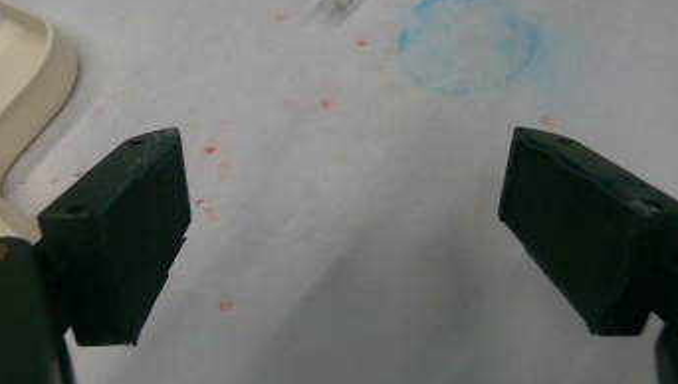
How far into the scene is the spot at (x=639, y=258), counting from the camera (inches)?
2.7 in
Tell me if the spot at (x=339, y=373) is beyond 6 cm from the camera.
yes
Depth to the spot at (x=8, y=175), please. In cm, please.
18.0 cm
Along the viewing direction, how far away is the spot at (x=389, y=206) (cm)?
13.0 cm
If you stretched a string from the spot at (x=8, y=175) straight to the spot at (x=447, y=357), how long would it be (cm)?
19.0 cm
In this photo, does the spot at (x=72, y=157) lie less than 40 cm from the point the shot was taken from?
yes
